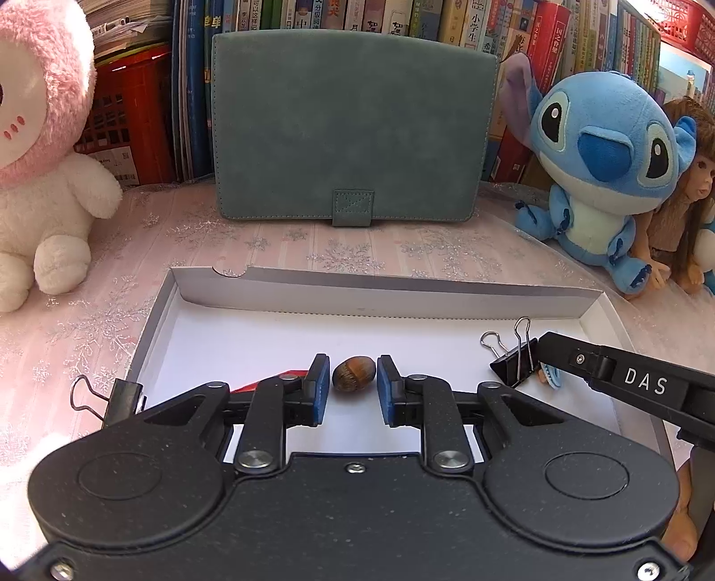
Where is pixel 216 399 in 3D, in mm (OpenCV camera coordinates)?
(-39, 33, 85)

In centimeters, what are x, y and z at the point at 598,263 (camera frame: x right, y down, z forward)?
(24.0, -1.8, 26.4)

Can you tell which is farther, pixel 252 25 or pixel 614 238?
pixel 614 238

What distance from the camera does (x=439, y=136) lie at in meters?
0.24

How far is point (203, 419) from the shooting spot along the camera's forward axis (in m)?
0.07

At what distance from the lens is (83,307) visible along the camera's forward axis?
176mm

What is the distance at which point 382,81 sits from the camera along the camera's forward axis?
0.683 ft

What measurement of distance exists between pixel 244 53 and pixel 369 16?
13.0 centimetres

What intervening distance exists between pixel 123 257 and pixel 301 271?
0.15 metres

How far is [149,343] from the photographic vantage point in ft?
0.48

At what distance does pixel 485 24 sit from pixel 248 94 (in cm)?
23.6

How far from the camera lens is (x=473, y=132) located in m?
0.24

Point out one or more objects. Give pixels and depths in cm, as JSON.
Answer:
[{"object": "white box", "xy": [277, 291], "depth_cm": 18.9}, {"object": "acorn", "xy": [353, 373], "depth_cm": 16.3}]

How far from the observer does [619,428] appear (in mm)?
161

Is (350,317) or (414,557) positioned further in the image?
(350,317)

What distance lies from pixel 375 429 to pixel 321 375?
62mm

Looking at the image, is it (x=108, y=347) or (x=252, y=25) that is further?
(x=252, y=25)

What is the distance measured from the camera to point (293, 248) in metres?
0.25
